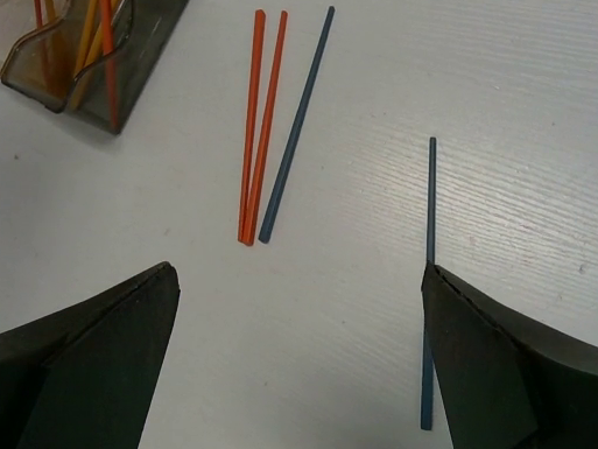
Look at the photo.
From the lens, the lone blue stick seen at x=430, y=196 is about 30 centimeters away.
The Euclidean distance from point x=593, y=337 to the lone blue stick seen at x=430, y=196 measures 13 centimeters.
From the lens, point x=479, y=253 is about 28 centimeters away.
The difference in camera distance, point x=90, y=43 minus point x=449, y=117, is 10 centimeters.
Checking point x=219, y=294 against point x=593, y=337, the farther from the camera turns out to be point x=219, y=294.
Seen from the camera, point x=15, y=348 lies at a depth of 8 centimeters.
Along the camera's viewing axis, point x=98, y=246 is 40 centimeters out.
